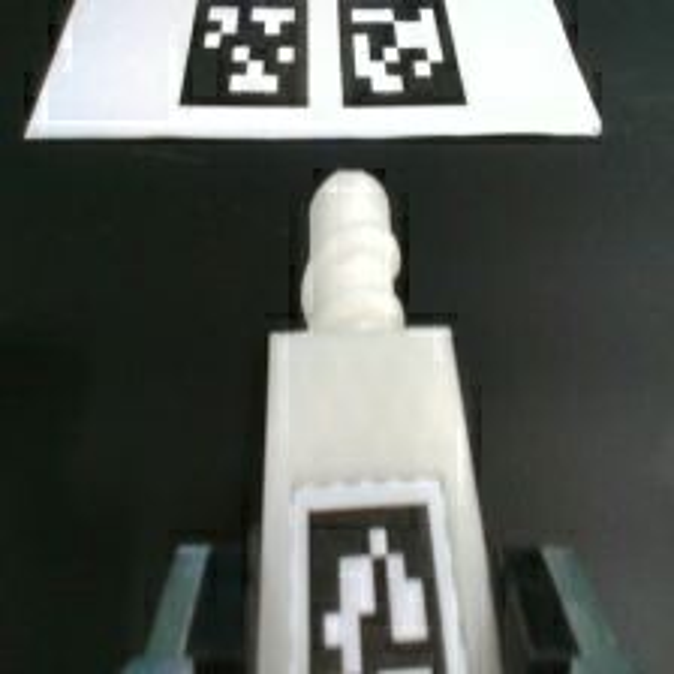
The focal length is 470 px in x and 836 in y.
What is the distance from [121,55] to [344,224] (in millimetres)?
135

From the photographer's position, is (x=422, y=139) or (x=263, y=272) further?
(x=422, y=139)

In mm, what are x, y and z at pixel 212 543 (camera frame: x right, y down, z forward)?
(-30, 28, 111)

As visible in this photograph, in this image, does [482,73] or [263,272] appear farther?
[482,73]

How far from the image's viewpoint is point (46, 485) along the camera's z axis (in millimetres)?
116

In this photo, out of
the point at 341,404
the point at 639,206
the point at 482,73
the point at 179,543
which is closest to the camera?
the point at 341,404

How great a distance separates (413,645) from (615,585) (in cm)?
7.3

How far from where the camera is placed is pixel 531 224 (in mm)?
158

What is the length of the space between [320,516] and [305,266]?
82 mm

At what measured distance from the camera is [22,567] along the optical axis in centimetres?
10.8

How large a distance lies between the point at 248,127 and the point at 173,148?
0.027 metres

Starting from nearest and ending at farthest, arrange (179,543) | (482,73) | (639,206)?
1. (179,543)
2. (639,206)
3. (482,73)

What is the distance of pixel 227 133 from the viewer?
172 millimetres

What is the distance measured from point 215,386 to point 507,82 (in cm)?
13.3

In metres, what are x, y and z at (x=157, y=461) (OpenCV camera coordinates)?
(-0.046, 0.018, 0.120)

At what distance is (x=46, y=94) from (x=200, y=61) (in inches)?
2.21

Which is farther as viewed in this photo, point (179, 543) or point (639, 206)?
point (639, 206)

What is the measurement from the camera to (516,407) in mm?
129

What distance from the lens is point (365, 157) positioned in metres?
0.169

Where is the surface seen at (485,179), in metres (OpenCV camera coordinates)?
(0.050, -0.030, 0.166)

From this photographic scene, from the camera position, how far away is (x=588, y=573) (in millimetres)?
112

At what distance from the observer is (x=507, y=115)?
0.593ft

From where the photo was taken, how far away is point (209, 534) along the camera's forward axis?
0.369 feet
